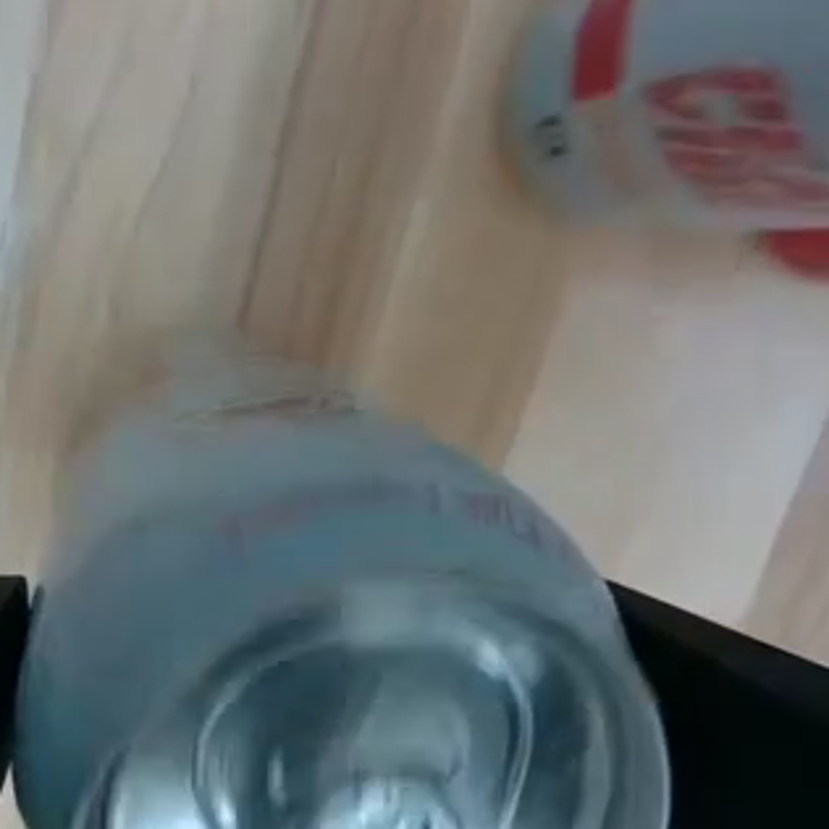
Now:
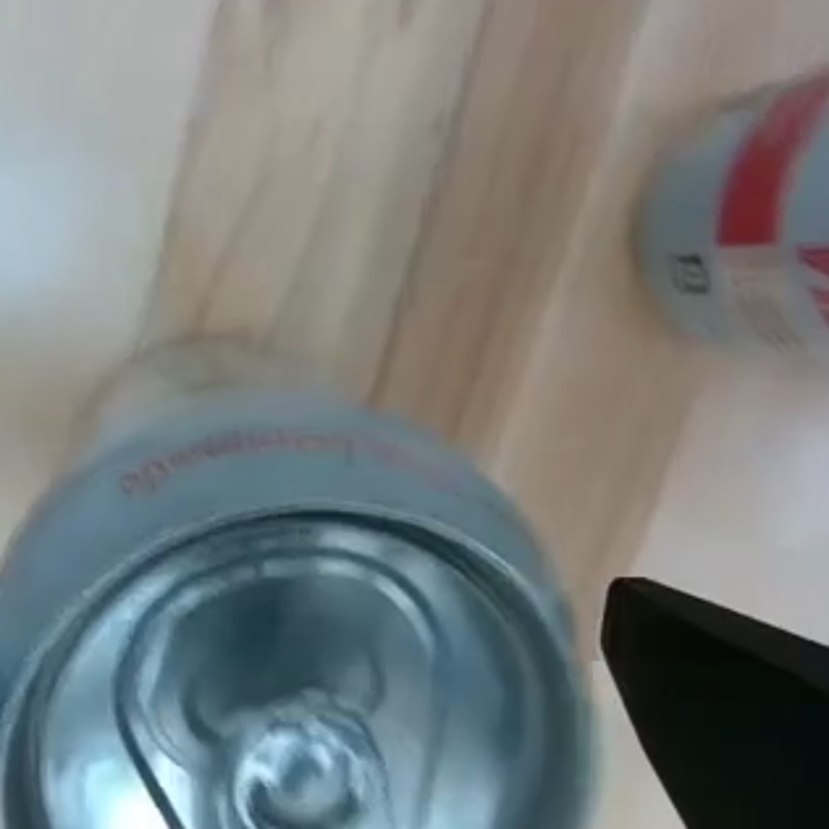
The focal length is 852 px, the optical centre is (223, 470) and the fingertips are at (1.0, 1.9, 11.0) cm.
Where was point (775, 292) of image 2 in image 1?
[624, 140]
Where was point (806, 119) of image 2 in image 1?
out of view
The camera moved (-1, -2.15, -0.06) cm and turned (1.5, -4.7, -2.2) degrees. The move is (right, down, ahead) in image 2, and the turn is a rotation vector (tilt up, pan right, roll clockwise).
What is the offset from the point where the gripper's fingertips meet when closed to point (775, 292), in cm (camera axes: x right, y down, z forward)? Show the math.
Same point in image 1: (624, 140)
Lens distortion: small
With the camera's turn undone = (624, 140) rotated by (-1.5, 4.7, 2.2) degrees = (721, 169)
Disparity in y = 169 − 292 = -123 px
Pixels from centre = 169 − 470 = -301 px
Depth = (focal length × move down − pixels from centre × move ahead) ÷ disparity = (852 × (-2.15) − (-301) × (-0.06)) ÷ (-123) = (-1831.8 − 18.06) ÷ (-123) = -1849.86 ÷ (-123) = 15.0 cm
Right of the camera = (x − centre x) × depth ÷ focal length = (775 − 223) × 15.0 ÷ 852 = 9.7 cm
Down from the camera = (y − centre y) × depth ÷ focal length = (292 − 470) × 15.0 ÷ 852 = -3.1 cm
Offset = (right, down, depth) − fingertips = (9.7, -3.1, 15.0) − (1.0, 1.9, 11.0) = (8.7, -5.0, 4.0) cm
Would the fingertips close on that exact spot? no
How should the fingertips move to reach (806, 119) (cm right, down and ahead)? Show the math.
Same point in image 1: out of view, so can't triangulate
Depth by eye ≈ 14.3 cm
Right of the camera ≈ 9.9 cm
Down from the camera ≈ -6.0 cm
Offset = (right, down, depth) − fingertips = (9.9, -6.0, 14.3) − (1.0, 1.9, 11.0) = (8.9, -7.9, 3.3) cm
Would the fingertips close on that exact spot? no
